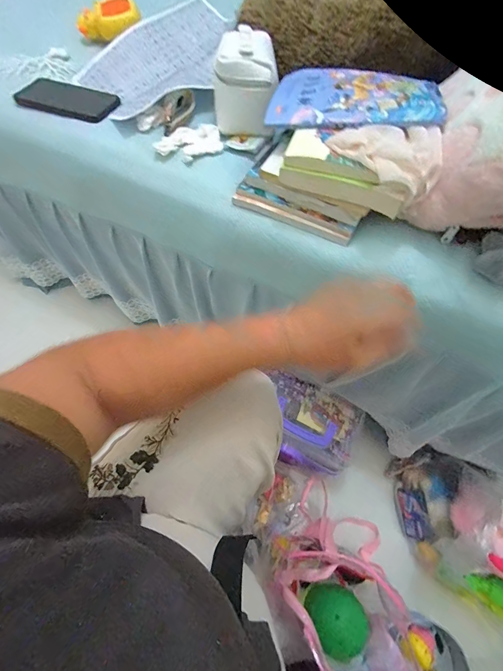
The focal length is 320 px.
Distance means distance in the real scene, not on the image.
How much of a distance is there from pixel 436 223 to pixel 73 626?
506mm

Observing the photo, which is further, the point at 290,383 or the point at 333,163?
the point at 290,383

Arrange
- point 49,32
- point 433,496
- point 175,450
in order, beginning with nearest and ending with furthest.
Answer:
1. point 175,450
2. point 433,496
3. point 49,32

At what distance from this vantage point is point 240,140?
0.497 metres

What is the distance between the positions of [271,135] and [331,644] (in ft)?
2.687

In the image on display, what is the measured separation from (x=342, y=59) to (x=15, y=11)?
1.048 metres

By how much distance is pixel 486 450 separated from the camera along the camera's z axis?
1.840 ft

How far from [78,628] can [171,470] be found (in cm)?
14.5

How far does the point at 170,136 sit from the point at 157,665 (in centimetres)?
61.0

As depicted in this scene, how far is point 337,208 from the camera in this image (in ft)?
1.309

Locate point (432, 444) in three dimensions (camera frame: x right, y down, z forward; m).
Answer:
(0.360, 0.216, 0.633)

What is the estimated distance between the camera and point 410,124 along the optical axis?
1.196 ft

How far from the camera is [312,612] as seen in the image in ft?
1.818

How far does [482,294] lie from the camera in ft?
1.225

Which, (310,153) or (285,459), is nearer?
(310,153)

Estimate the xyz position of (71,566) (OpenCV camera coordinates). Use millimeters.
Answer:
(-129, 165, 228)

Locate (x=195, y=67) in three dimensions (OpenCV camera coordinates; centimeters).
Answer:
(-10.5, -50.4, 59.8)

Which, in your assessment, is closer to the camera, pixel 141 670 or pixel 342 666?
pixel 141 670

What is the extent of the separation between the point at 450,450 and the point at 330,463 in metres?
0.226

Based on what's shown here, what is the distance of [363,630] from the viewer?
0.515m

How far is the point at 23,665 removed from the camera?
196 millimetres

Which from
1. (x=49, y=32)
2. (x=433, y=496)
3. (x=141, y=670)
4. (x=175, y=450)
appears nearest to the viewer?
(x=141, y=670)

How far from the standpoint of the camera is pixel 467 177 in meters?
0.323
